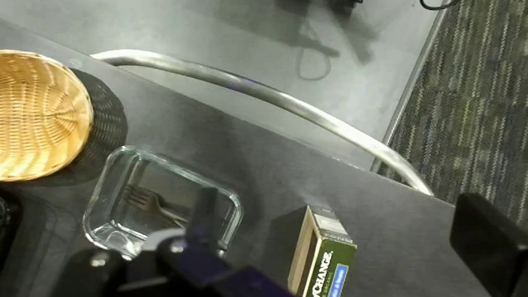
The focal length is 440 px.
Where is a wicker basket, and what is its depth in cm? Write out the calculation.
Position in the image: (1, 116)
Edge pixels: (1, 50), (1, 181)
Apparent span = 181 − 50 = 131 px
Real span ≈ 16.1 cm
Depth = focal length × real span ÷ apparent span = 440 × 16.1 ÷ 131 = 54.1 cm
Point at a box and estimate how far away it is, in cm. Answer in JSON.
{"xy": [320, 259], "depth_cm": 39.7}
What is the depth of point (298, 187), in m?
0.578
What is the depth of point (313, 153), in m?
0.574
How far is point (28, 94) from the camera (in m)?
0.586
